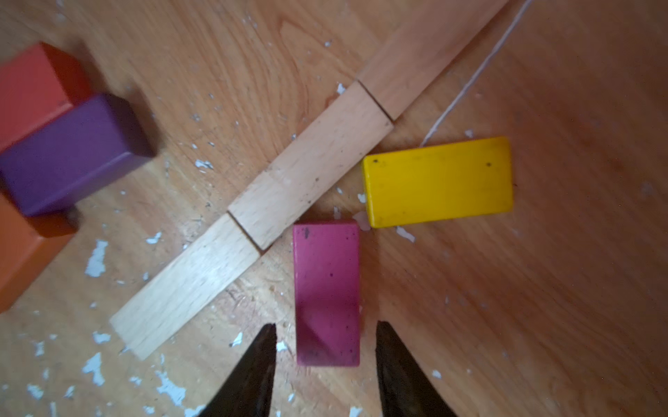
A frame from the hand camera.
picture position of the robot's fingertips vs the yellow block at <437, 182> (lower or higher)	lower
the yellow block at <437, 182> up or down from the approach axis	up
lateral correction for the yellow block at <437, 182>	right
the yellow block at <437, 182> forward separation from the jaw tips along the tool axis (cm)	3.1
